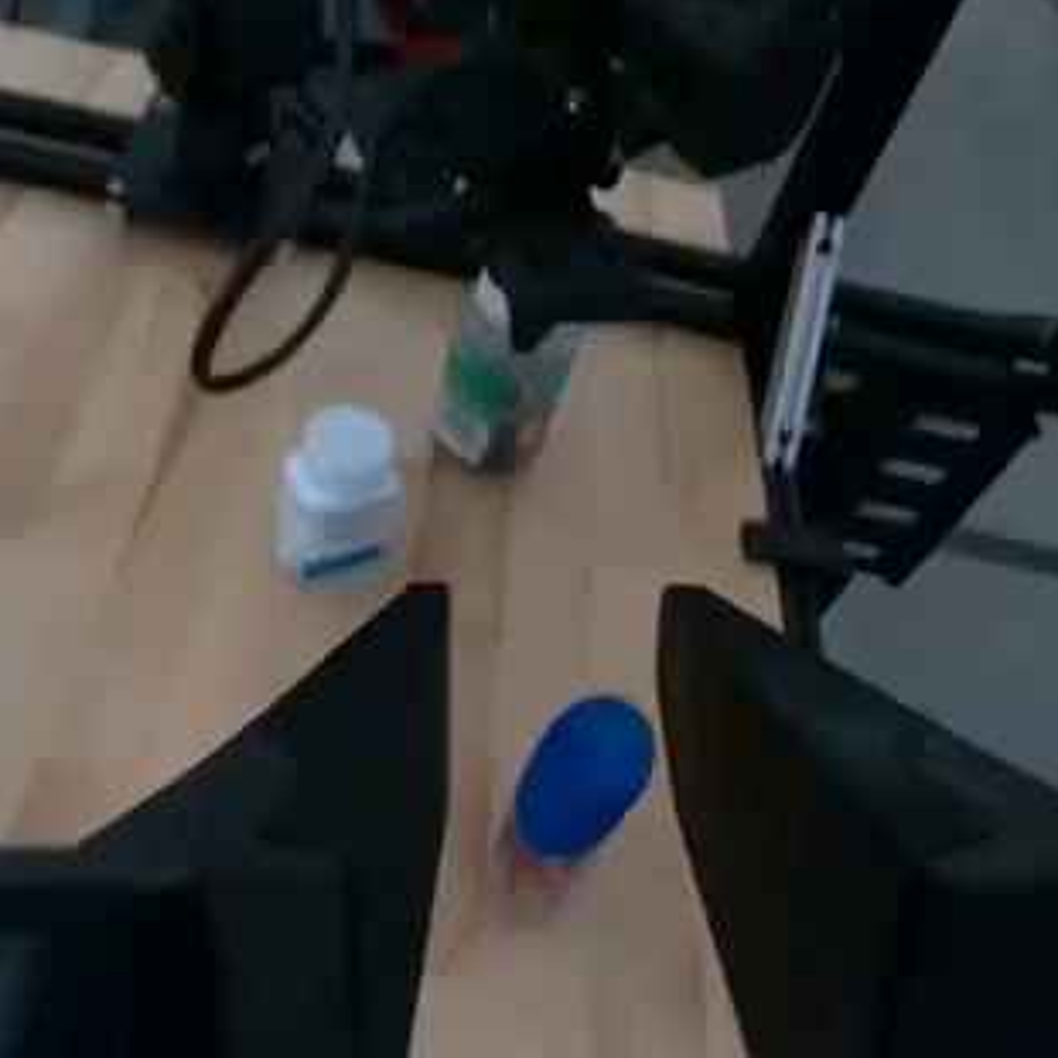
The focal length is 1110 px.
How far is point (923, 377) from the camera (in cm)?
75.9
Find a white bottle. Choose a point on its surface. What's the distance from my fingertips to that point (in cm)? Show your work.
Where the fingertips would meet: pixel (570, 647), depth ≈ 11.0 cm
White bottle: pixel (342, 476), depth ≈ 48.9 cm
Forward = object depth − fingertip depth = 48.9 − 11.0 = 37.9 cm
Right of the fingertips ≈ -6.5 cm
Down from the fingertips ≈ -0.9 cm
Total distance = √(forward² + right² + down²) = √(37.9² + (-6.5)² + (-0.9)²) = 38.5 cm
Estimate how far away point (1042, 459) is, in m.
2.152
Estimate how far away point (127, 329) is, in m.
0.636
